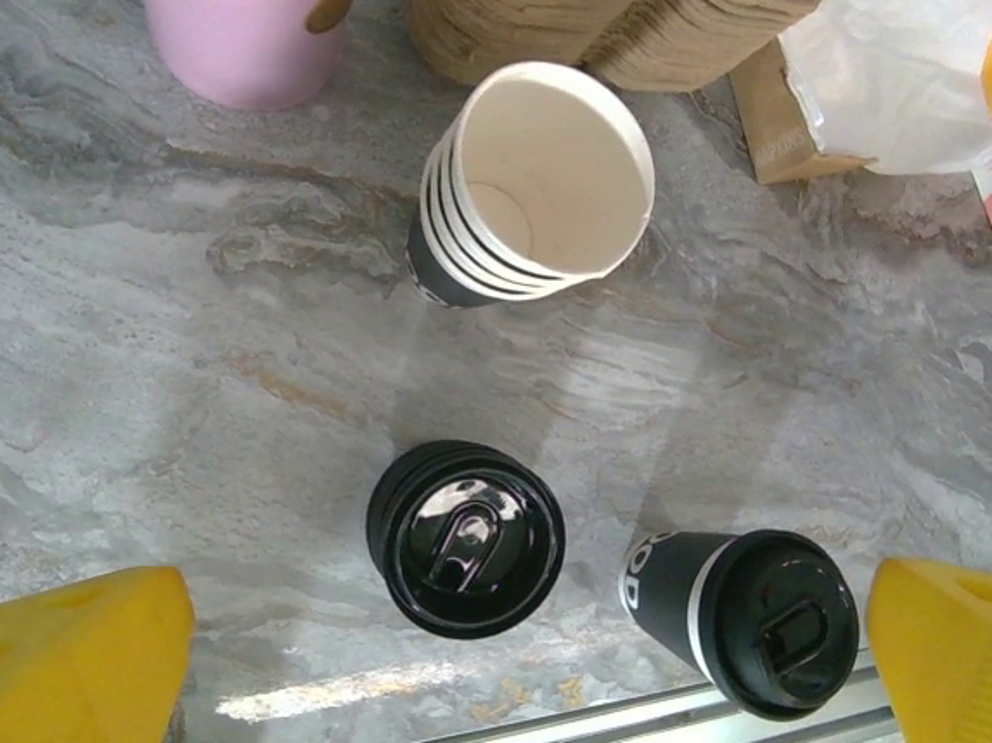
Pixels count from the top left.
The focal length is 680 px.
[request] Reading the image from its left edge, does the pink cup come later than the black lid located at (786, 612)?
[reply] No.
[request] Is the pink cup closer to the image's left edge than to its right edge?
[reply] Yes.
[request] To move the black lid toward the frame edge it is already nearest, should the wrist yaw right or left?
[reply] Left.
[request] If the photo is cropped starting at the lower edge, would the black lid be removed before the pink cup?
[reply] Yes.
